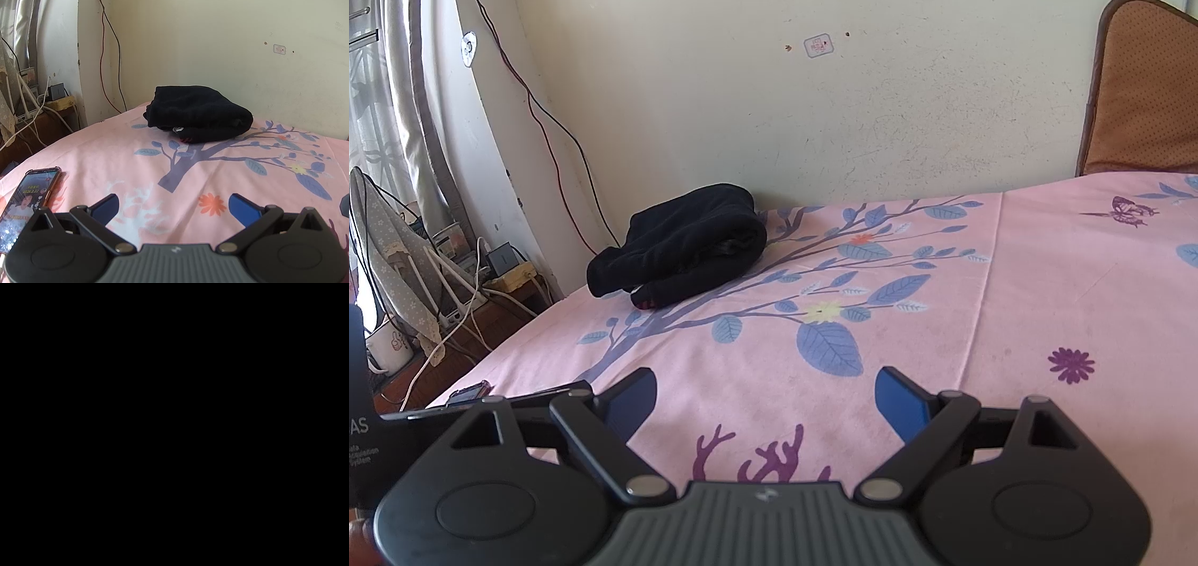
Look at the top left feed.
[request] I want to know how far the spot at pixel 212,181 is from the camera.
[reply] Somewhere near 22.7 centimeters.
[request] How far would I have to move to get from the wall at 218,52 to the spot at pixel 295,43 in a straight line?
[reply] 20.9 centimeters
[request] Tell which is farther away: the spot at pixel 66,144 or the wall at 218,52.
[reply] The farther one is the wall at 218,52.
[request] Which of the two, the spot at pixel 212,227 or the spot at pixel 209,159, is further from the camera?
[reply] The spot at pixel 209,159 is further away.
[request] distance the spot at pixel 212,227 and the spot at pixel 66,144
[reply] Around 35.4 centimeters.
